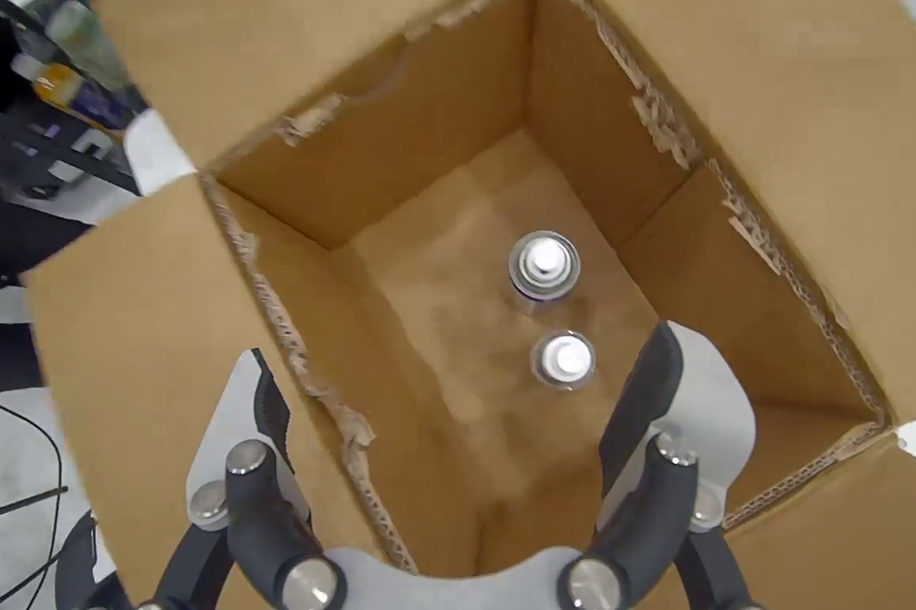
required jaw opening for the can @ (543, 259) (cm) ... 4
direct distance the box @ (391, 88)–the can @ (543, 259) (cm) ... 14
